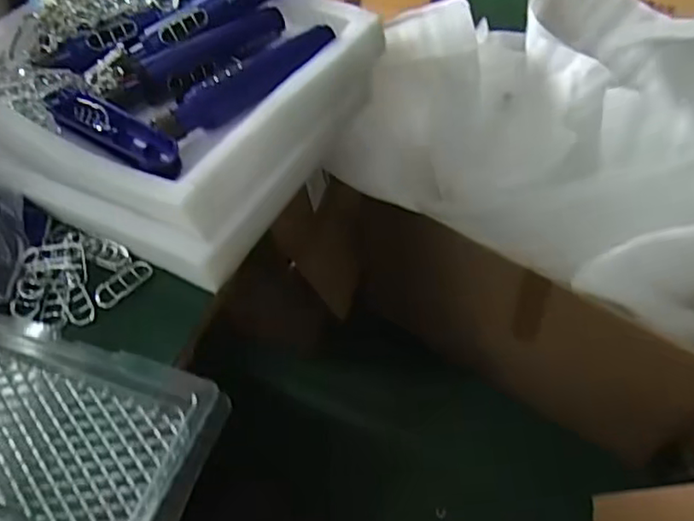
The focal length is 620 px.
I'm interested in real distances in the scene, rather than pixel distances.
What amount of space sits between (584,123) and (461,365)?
0.496 m

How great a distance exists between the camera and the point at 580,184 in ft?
3.429

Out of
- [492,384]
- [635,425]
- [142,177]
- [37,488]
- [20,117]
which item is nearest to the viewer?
[37,488]

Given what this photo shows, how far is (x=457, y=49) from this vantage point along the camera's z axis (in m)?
0.893

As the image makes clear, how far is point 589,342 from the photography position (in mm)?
1007

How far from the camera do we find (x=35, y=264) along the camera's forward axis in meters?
0.531

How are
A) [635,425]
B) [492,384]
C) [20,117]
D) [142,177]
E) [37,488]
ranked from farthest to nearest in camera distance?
1. [492,384]
2. [635,425]
3. [20,117]
4. [142,177]
5. [37,488]

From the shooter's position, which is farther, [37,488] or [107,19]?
[107,19]

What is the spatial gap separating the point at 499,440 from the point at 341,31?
2.775 ft

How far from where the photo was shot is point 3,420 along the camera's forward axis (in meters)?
0.462

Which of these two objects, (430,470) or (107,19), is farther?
(430,470)

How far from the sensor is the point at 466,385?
1.198m

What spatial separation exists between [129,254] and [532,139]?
91.9 centimetres

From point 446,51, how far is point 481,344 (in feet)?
1.770

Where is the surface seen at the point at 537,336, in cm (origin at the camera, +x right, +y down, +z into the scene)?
(33.2, 13.3, 107.8)

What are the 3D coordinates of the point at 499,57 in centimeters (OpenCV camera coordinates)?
(30.0, -39.8, 121.3)

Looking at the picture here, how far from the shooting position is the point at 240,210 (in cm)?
51.6

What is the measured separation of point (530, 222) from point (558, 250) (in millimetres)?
73

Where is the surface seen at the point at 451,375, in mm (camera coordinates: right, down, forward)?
(206, 225, 1210)

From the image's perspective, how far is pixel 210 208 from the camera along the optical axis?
48.9cm

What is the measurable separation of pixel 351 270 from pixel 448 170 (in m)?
0.256

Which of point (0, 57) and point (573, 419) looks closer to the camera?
point (0, 57)

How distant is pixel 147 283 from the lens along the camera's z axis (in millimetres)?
532
